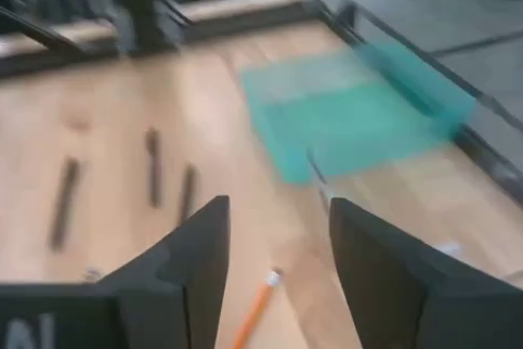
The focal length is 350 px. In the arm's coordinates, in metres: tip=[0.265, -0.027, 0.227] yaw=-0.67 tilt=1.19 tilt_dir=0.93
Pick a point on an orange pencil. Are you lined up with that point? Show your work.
Orange pencil: pixel (275, 274)
Spot straight below the gripper: below the image
Gap right in the image ≈ 0.000 m
Gap up in the image ≈ 0.112 m
Image right, in the arm's axes = (cos(yaw), sin(yaw)) = (cos(-0.67), sin(-0.67)) = (0.784, -0.621)
Image up, in the arm's axes = (-sin(yaw), cos(yaw)) = (0.621, 0.784)
Move = gap right × image right + gap up × image up = 0.000 × (0.784, -0.621) + 0.112 × (0.621, 0.784) = (0.070, 0.088) m
New position = tip + move = (0.265, -0.027) + (0.070, 0.088) = (0.335, 0.061) m
Distance to move = √(0.070² + 0.088²) = 0.112 m
Lined up (within 0.02 m)? 0.112 ≥ 0.02, so no
